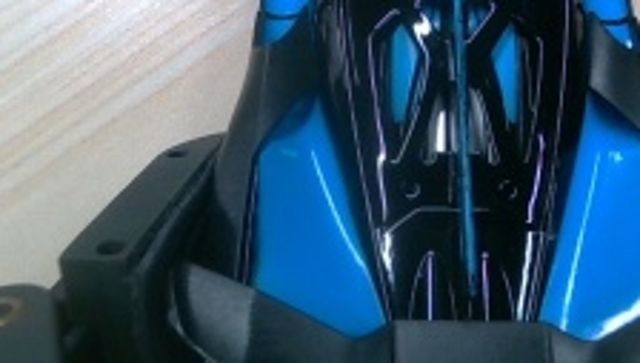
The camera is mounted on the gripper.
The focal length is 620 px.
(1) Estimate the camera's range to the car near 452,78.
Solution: 7.4 centimetres.
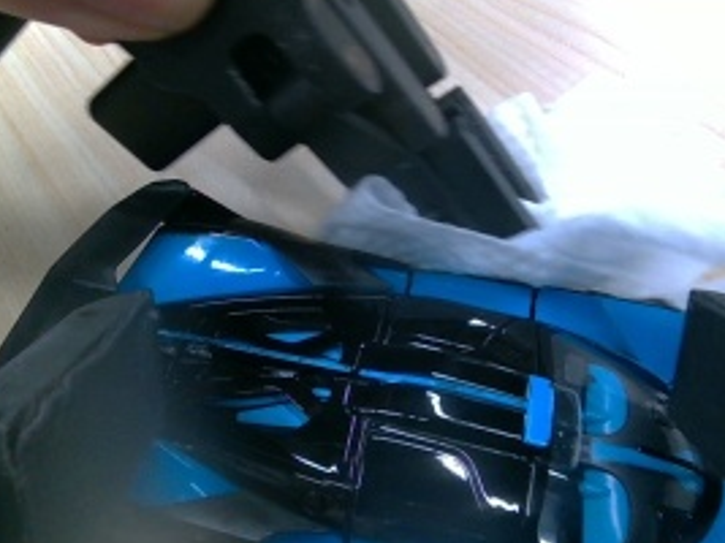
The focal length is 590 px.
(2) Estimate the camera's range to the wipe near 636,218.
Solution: 11.2 centimetres.
